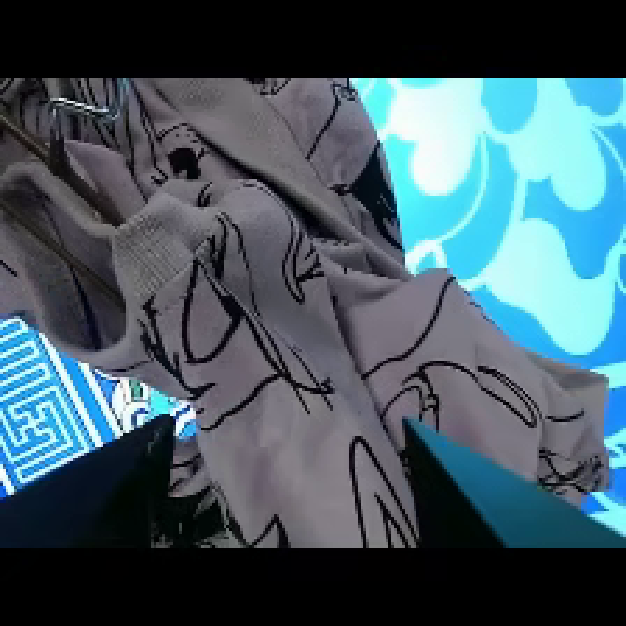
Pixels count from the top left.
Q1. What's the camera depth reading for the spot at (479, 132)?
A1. 17.7 in

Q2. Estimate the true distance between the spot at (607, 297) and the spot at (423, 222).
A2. 5.8 in

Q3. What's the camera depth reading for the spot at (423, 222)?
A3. 17.7 in

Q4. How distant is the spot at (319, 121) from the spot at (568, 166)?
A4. 7.4 in

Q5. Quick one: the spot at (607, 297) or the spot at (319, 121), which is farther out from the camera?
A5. the spot at (607, 297)

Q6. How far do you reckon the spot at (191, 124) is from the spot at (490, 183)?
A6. 8.4 in

